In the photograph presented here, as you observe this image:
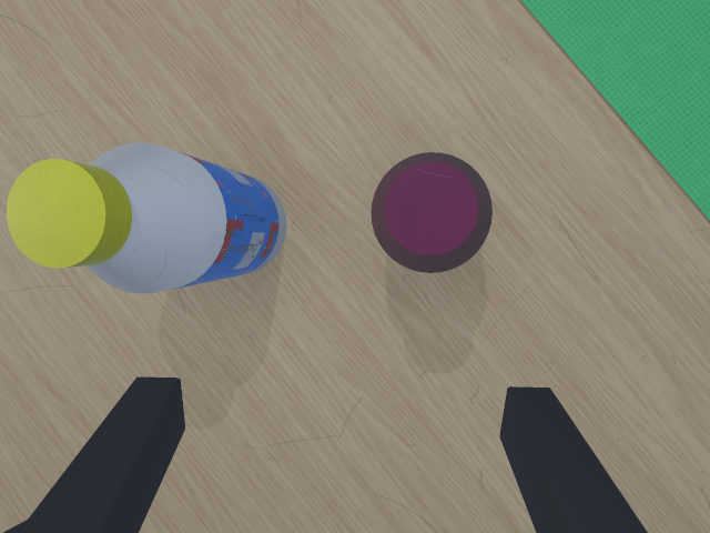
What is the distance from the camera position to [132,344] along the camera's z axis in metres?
0.301

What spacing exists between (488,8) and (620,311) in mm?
162

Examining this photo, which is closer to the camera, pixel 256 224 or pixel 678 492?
pixel 256 224

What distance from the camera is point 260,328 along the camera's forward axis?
0.951 feet

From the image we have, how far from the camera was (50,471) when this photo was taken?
1.025 feet

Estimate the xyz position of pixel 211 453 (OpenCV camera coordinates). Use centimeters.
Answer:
(-7.9, 10.3, 29.8)

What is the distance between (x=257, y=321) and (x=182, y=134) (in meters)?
0.108

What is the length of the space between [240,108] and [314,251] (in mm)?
85

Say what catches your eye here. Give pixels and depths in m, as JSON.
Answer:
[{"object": "bottle", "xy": [145, 218], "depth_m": 0.166}]

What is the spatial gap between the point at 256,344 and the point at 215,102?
0.131 metres

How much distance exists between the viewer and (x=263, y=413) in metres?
0.292

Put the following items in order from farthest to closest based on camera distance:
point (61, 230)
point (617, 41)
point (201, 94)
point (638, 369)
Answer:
1. point (617, 41)
2. point (201, 94)
3. point (638, 369)
4. point (61, 230)

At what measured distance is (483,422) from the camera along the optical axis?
0.276 metres

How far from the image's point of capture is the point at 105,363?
0.304 meters

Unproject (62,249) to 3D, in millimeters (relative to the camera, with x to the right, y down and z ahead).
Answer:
(-81, -5, 148)

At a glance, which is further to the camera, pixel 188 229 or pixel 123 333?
pixel 123 333

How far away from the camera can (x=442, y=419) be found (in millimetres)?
279

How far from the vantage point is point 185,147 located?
29.0cm
